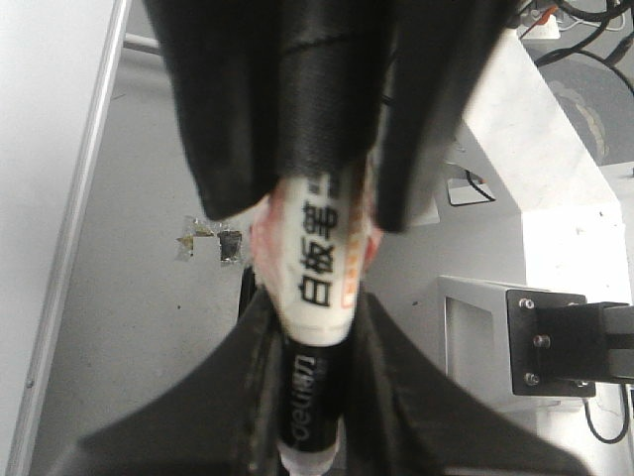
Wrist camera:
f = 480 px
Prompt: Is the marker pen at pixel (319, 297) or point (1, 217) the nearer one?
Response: the marker pen at pixel (319, 297)

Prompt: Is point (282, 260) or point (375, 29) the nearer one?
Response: point (375, 29)

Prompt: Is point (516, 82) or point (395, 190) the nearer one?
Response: point (395, 190)

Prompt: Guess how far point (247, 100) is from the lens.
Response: approximately 74 millimeters

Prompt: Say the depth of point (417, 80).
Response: approximately 61 millimeters

